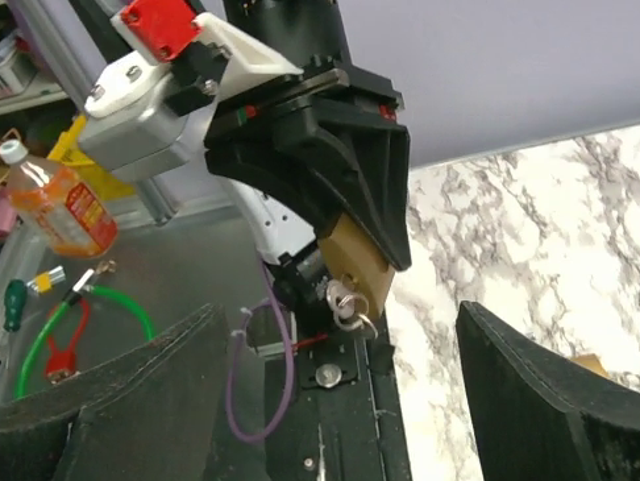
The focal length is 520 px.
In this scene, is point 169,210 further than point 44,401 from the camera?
Yes

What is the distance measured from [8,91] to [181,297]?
1.865m

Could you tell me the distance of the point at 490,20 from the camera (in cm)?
68.3

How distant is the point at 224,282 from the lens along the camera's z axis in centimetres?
74.4

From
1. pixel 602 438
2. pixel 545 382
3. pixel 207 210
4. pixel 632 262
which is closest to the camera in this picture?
pixel 602 438

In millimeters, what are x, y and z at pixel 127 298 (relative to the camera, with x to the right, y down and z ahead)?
(-273, 83, 758)

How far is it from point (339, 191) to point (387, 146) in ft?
0.128

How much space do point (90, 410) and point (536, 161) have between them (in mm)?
782

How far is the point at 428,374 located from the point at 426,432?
67 mm

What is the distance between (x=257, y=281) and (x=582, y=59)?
57.5cm

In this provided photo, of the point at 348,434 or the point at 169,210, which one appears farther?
the point at 169,210

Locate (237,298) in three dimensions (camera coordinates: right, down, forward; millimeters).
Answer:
(-111, 79, 719)

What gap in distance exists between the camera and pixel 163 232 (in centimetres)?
84.8

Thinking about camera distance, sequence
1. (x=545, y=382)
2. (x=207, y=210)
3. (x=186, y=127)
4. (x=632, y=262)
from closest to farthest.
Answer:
1. (x=545, y=382)
2. (x=186, y=127)
3. (x=632, y=262)
4. (x=207, y=210)

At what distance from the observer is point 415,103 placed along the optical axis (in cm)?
77.2

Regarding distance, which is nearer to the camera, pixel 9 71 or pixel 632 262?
pixel 632 262

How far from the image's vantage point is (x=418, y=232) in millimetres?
723

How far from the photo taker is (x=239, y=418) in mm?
602

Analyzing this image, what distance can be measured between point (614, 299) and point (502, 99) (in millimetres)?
353

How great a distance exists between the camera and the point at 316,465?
542 mm

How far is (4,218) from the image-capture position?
1.914m

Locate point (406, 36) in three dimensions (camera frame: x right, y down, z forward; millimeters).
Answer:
(118, -277, 695)

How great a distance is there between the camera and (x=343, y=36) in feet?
0.822
